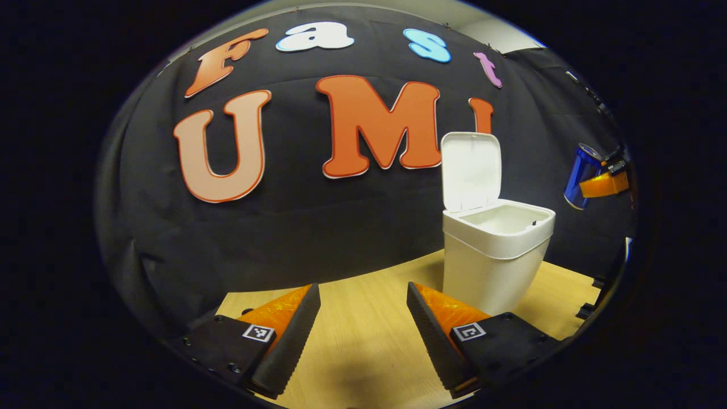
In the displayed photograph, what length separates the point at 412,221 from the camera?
22.89 inches

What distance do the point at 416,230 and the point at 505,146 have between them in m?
0.638

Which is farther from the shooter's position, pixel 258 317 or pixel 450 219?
pixel 450 219

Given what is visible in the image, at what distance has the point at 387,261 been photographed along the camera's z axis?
61.3 cm

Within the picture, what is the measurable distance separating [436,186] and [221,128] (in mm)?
694

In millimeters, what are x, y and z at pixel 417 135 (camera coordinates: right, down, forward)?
(170, -251, 503)

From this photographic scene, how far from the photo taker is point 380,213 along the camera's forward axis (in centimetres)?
54.3

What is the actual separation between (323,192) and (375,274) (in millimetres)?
395

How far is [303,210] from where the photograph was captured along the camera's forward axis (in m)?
0.480

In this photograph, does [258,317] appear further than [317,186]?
No

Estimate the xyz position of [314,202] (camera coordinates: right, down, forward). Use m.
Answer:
(-0.130, -0.014, 0.483)

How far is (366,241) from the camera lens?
0.567 m

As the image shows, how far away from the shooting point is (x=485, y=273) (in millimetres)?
246

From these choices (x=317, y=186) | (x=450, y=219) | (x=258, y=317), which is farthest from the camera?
(x=317, y=186)

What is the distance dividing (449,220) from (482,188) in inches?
6.82

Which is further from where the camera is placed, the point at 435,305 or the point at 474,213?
the point at 474,213

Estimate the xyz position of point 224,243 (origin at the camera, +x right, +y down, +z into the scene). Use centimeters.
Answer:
(-42.8, 12.9, 43.2)

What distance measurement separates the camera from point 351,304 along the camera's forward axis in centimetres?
49.9

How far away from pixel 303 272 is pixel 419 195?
1.554ft

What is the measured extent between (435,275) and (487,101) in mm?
872

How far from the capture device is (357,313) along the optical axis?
1.491ft

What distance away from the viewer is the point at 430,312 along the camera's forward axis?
92 millimetres

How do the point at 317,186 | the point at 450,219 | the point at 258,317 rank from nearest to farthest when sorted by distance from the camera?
the point at 258,317
the point at 450,219
the point at 317,186
